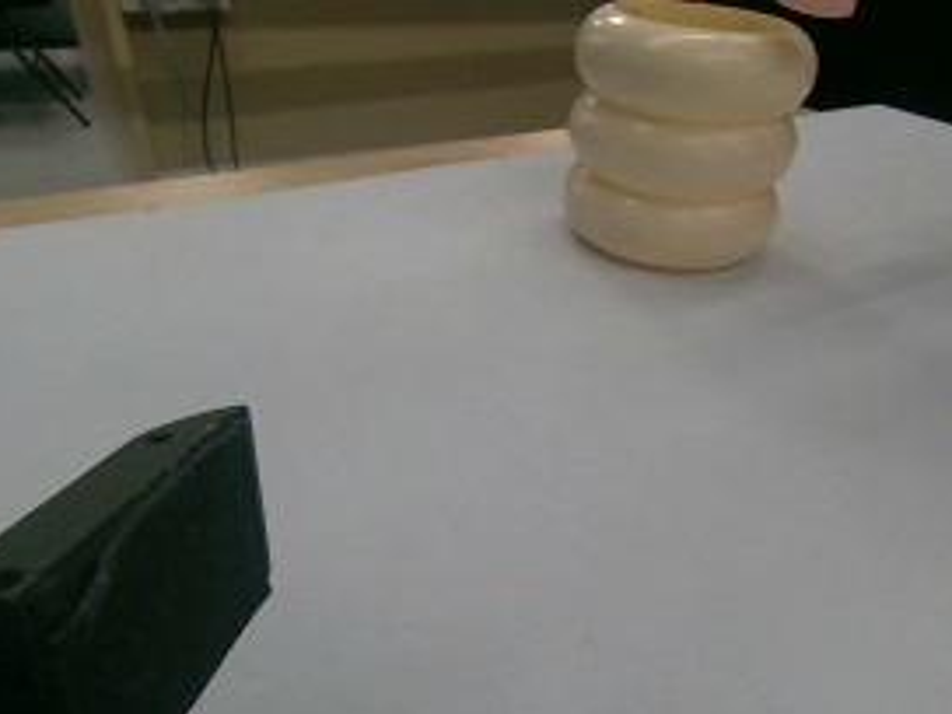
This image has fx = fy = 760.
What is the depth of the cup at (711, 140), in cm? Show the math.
Physical span ≈ 10.1 cm
Edges: (568, 120), (797, 153)
Span in pixels = sqrt((797 - 568)^2 + (153 - 120)^2) = 231 px
Distance = focal length * physical span / span in pixels = 760 * 10.1 / 231 = 33.2 cm
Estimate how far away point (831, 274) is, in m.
0.359
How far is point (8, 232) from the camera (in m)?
0.329
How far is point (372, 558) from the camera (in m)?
0.191
